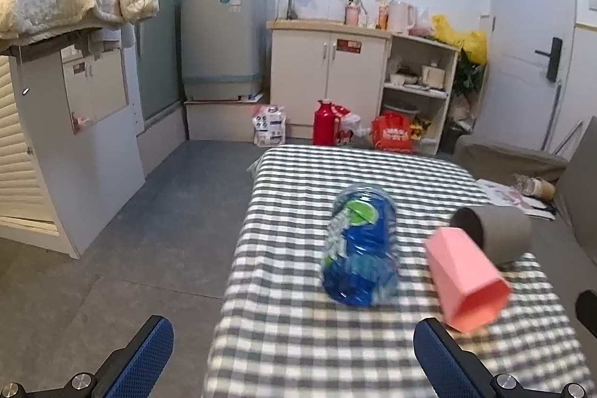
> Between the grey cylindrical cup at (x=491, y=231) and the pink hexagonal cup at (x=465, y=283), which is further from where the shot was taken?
the grey cylindrical cup
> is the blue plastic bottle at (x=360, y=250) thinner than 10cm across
yes
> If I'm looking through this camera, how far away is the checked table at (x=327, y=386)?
19.5cm
